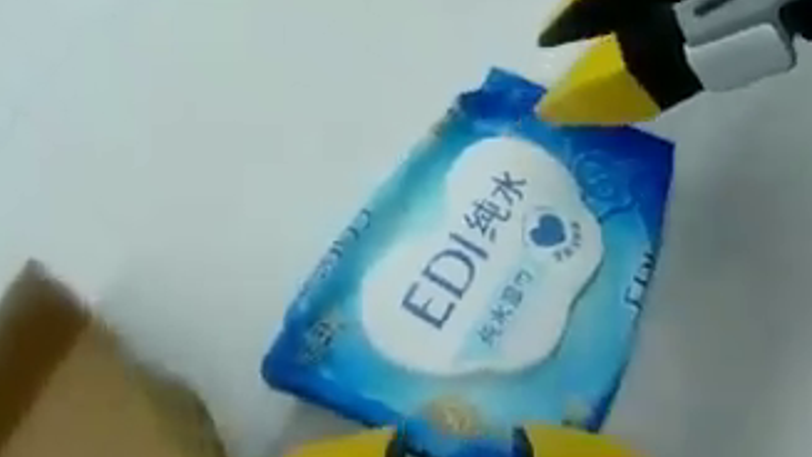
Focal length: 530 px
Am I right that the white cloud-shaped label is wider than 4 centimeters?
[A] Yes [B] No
[A]
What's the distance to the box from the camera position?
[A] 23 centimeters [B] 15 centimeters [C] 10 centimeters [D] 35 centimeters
[B]
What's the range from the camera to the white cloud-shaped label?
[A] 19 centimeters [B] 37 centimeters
[A]
